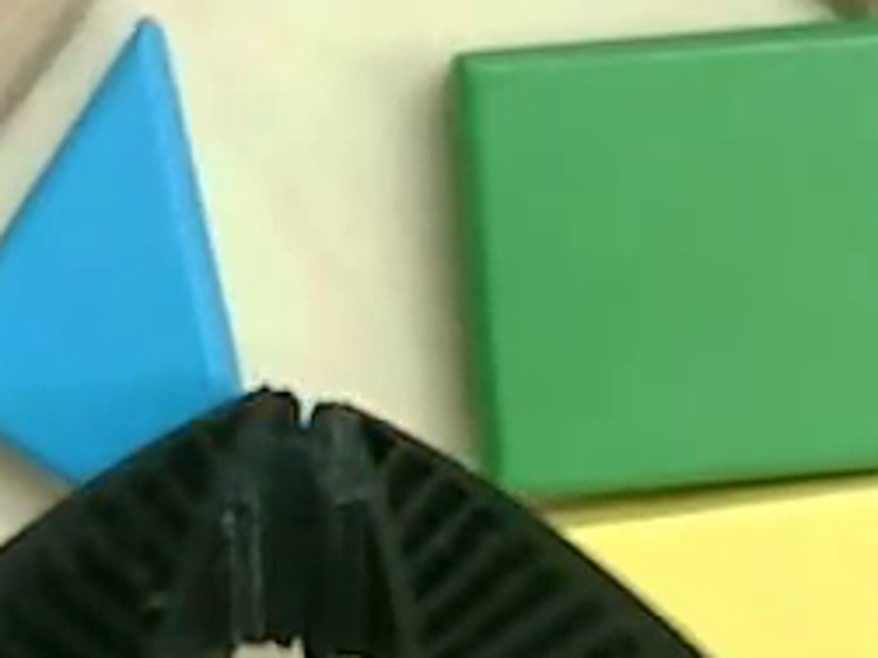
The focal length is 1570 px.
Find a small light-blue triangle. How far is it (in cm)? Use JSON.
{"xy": [85, 341], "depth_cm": 12.6}
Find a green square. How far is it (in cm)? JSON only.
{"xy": [683, 208], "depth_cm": 12.3}
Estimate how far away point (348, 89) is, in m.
0.13
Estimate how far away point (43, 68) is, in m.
0.13
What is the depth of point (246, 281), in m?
0.13
